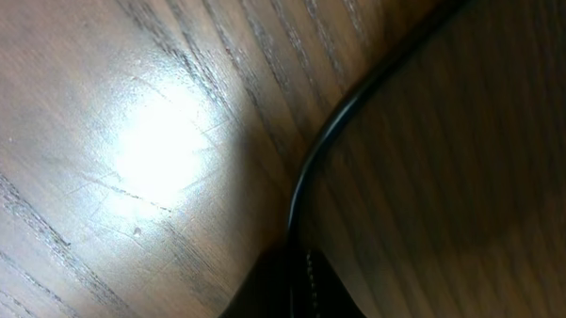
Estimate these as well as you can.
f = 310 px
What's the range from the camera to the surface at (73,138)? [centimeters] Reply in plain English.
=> The z-distance from the camera to the surface at (73,138) is 7.9 centimeters.
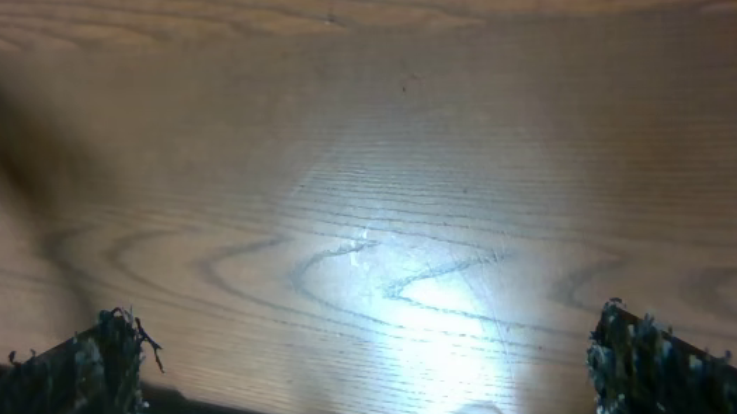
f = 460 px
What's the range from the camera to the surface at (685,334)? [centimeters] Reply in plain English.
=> The z-distance from the camera to the surface at (685,334) is 36.3 centimeters.
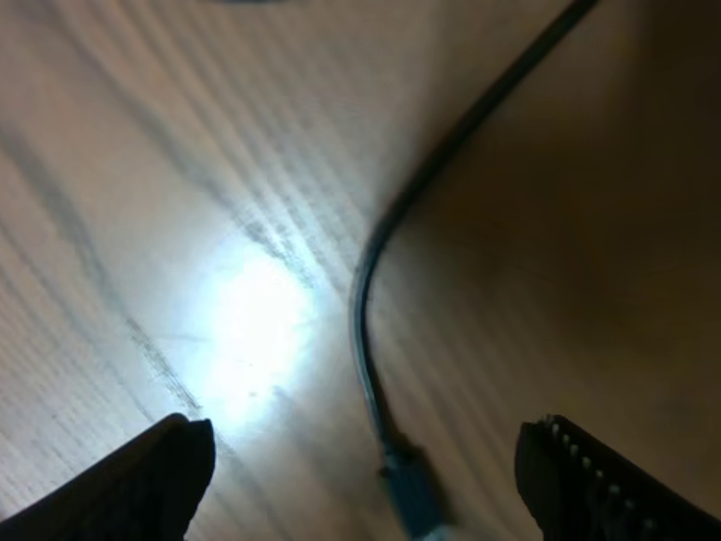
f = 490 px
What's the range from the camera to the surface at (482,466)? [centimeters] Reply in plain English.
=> The z-distance from the camera to the surface at (482,466) is 17.1 centimeters.
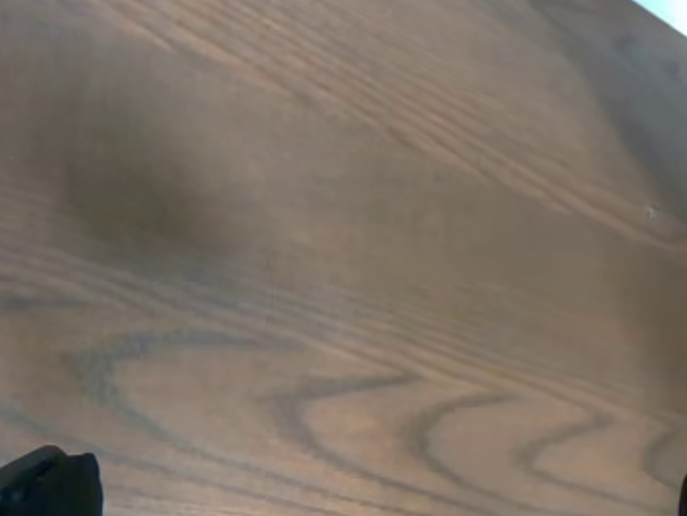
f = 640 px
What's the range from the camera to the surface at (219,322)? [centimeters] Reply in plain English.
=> The z-distance from the camera to the surface at (219,322) is 38.9 centimeters.
